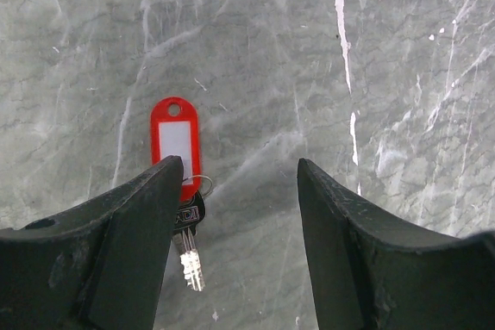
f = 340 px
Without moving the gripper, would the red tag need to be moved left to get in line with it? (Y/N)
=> N
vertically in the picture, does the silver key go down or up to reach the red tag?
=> up
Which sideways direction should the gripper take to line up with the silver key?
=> left
